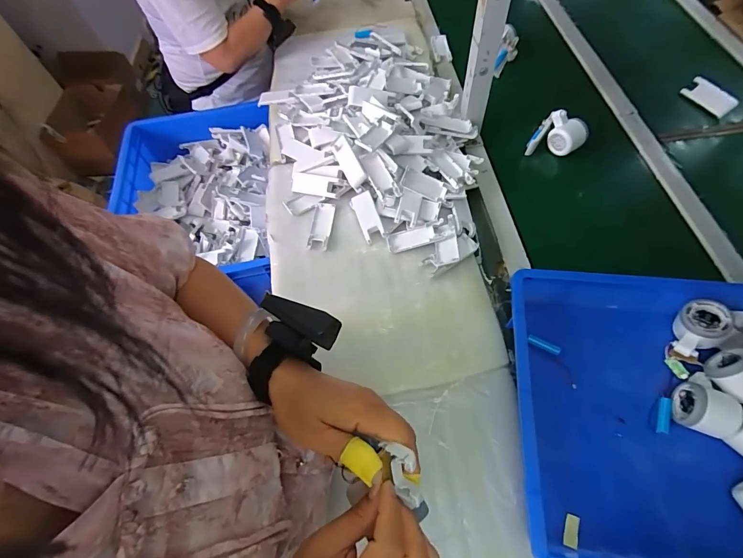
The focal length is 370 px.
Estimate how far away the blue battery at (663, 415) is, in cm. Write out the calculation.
Edge pixels: (665, 397), (661, 433)
Physical size ≈ 5.0 cm
Size in the image = √((665 − 661)² + (433 − 397)²) = 36 px
Depth = focal length × physical size ÷ size in the image = 370 × 5.0 ÷ 36 = 51.4 cm
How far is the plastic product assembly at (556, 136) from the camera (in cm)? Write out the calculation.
Edge pixels: (531, 136), (588, 136)
Physical size ≈ 11.4 cm
Size in the image = 588 − 531 = 57 px
Depth = focal length × physical size ÷ size in the image = 370 × 11.4 ÷ 57 = 74.0 cm
